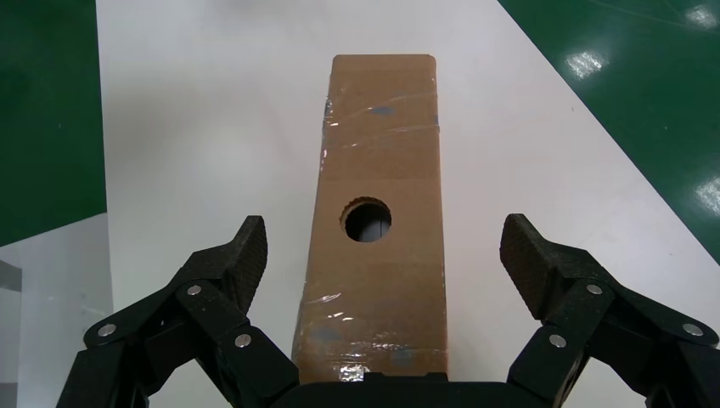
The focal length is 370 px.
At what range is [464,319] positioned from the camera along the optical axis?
361 mm

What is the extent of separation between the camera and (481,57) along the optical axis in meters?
0.49

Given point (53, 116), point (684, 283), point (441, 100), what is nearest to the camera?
point (684, 283)

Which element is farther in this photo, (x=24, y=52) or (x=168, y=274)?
(x=24, y=52)

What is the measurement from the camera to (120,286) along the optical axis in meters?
0.41

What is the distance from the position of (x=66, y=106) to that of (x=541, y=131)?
1650 mm

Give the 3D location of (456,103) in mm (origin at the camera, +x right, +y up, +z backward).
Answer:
(118, 131, -464)

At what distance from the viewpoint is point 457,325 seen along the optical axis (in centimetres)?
36.0

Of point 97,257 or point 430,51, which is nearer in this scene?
point 430,51

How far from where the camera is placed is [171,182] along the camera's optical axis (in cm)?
45.8

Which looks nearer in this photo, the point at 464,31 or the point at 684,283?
the point at 684,283

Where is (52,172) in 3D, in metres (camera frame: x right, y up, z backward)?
(-1.076, 0.125, -1.271)

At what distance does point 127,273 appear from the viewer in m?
0.42

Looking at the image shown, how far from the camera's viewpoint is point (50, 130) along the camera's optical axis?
1.34 meters

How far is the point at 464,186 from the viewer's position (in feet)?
1.37

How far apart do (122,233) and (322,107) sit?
286 mm

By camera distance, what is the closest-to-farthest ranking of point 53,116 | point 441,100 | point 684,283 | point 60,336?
point 684,283, point 441,100, point 60,336, point 53,116

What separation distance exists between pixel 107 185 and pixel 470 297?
0.46 metres

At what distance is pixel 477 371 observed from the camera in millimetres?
342

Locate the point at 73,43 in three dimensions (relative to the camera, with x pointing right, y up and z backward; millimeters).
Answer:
(-1186, 674, -1504)

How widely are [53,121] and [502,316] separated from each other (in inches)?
66.10

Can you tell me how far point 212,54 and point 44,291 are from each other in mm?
655

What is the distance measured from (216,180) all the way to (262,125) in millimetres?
93
